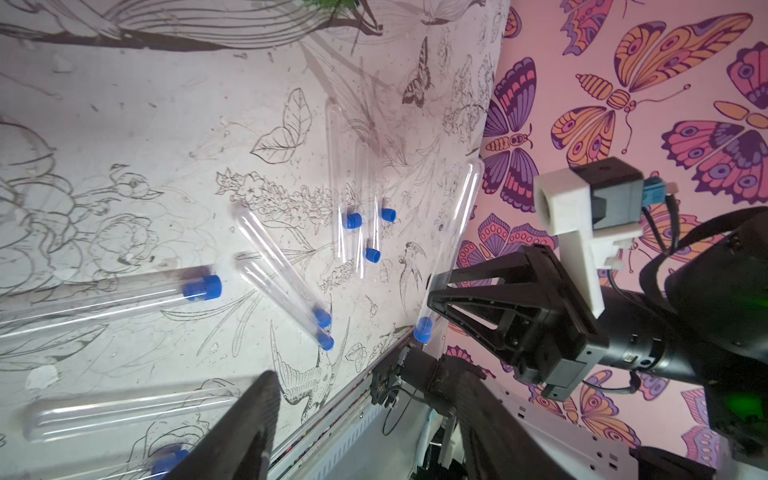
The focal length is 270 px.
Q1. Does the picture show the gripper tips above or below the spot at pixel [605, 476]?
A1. above

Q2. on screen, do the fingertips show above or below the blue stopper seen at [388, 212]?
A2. below

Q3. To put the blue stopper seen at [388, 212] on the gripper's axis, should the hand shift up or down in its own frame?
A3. down

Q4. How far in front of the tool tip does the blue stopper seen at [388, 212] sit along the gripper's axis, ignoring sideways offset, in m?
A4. 0.262

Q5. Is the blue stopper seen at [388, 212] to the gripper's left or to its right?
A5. right

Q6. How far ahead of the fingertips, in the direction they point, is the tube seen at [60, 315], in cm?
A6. 4.2

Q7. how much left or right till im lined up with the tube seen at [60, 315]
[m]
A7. 0.159 to the left

